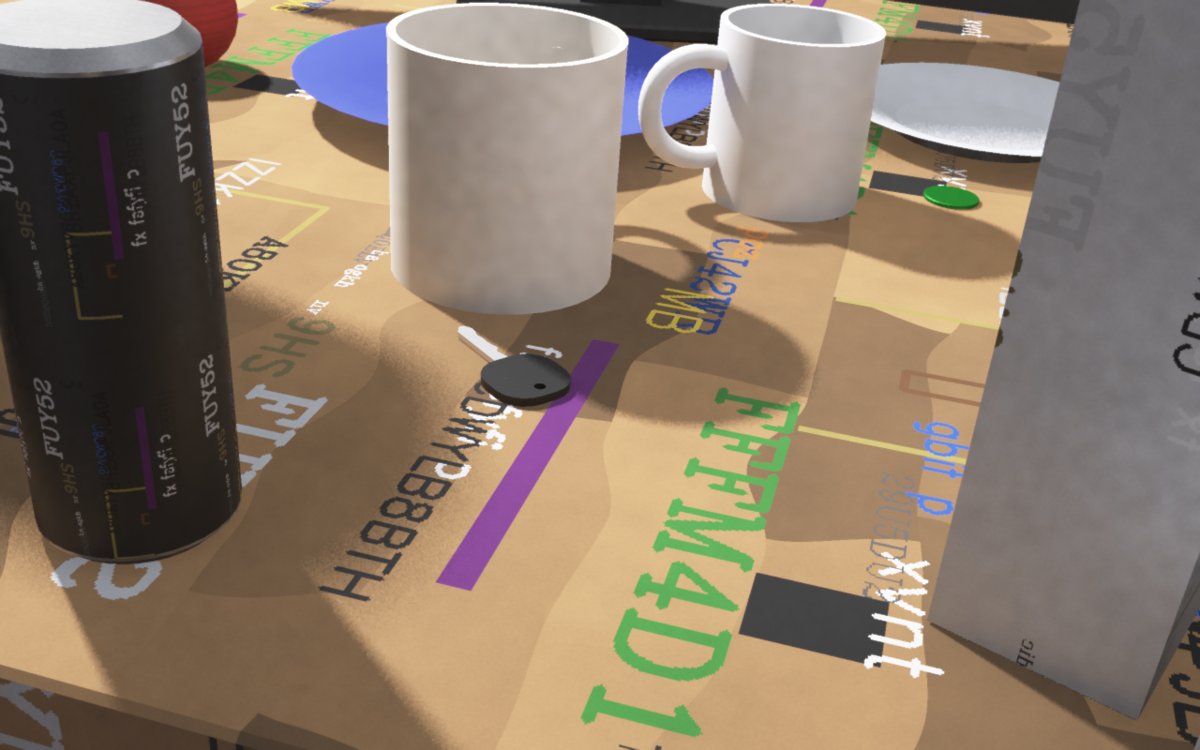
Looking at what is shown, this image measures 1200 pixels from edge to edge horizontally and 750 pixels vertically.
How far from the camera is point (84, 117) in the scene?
26.7 cm

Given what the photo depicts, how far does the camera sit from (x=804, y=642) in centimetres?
31.9

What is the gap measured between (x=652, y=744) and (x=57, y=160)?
182 mm

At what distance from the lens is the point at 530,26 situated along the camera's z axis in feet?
1.629

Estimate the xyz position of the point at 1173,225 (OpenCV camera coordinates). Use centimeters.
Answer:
(11.5, -3.0, 25.5)

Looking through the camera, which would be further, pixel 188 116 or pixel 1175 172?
pixel 188 116

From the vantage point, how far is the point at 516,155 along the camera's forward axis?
0.436m

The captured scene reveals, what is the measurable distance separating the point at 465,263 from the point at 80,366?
18.2 cm

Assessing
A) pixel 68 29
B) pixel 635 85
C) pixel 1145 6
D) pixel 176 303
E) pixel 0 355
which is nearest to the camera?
pixel 1145 6

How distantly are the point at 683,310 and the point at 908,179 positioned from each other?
0.199 metres

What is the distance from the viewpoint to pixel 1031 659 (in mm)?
313

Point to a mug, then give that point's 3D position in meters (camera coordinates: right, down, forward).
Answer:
[503,155], at (-0.033, -0.075, 0.435)

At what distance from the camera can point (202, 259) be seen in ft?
0.989

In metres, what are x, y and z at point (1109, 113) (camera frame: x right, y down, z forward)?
(0.102, -0.052, 0.255)

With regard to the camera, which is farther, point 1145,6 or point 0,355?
point 0,355

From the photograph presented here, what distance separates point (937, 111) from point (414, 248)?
0.368 metres

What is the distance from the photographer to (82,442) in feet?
0.999

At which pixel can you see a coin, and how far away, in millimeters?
[951, 197], 597 millimeters

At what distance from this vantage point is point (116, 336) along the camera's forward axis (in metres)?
0.292
